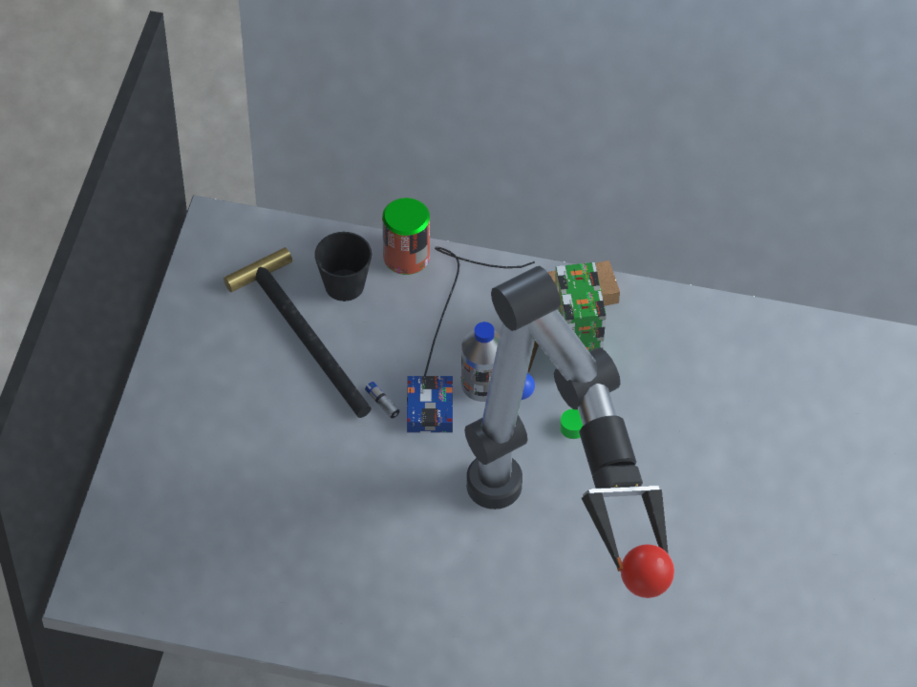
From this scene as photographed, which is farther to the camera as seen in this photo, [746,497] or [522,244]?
[522,244]

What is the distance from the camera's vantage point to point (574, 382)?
11.890 ft

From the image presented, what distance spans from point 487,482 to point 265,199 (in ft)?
3.586

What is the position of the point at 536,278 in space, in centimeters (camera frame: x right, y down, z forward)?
(10.2, -8.5, 347.4)

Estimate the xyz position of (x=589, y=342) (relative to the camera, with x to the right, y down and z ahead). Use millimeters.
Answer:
(197, -2, 3992)

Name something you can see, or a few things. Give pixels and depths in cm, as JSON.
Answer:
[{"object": "cup", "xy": [343, 264], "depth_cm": 418.3}, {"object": "hammer", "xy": [297, 322], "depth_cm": 410.4}]

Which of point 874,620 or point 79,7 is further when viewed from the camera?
point 79,7

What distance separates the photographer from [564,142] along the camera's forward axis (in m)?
4.506

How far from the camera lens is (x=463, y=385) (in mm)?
4047

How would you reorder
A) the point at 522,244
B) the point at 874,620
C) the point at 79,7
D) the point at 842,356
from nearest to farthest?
the point at 874,620 < the point at 842,356 < the point at 522,244 < the point at 79,7

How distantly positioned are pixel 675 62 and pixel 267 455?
935 millimetres

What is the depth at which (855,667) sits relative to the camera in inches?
149.35

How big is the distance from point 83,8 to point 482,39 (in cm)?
160.7

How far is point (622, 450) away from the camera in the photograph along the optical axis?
359.0 centimetres

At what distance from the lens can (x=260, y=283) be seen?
4.158 meters

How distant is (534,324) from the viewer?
3.504m

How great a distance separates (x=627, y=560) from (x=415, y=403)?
0.594 metres

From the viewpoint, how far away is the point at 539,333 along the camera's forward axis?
3522mm
